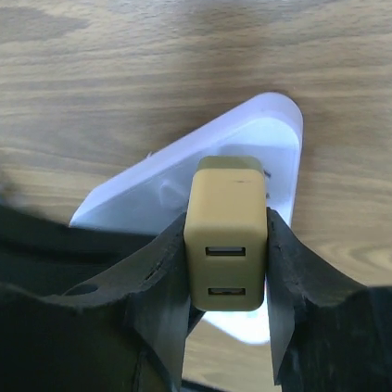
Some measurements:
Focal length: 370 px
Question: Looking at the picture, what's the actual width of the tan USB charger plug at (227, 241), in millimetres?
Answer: Close to 26 millimetres.

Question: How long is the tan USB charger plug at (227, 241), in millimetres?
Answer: Around 56 millimetres long.

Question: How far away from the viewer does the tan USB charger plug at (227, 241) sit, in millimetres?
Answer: Roughly 114 millimetres from the viewpoint.

